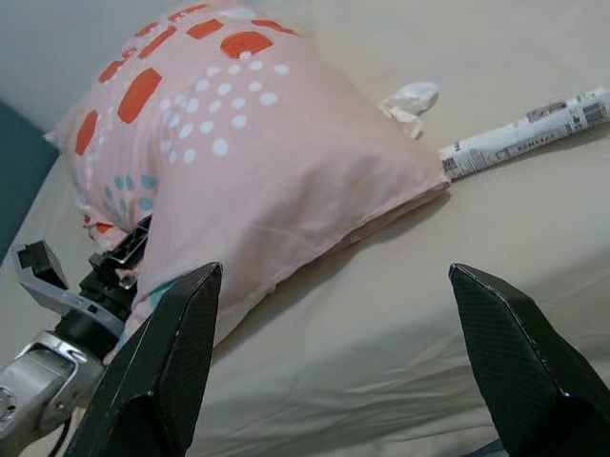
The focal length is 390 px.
Along the optical axis, point (419,242) is offset behind point (174,324) by 206 mm.
The camera depth at point (501,384) is 84 mm.
Of point (261,89) and point (485,387), the one with the larger depth is point (261,89).
Judging by eye, point (233,440) is 301 mm from the camera.
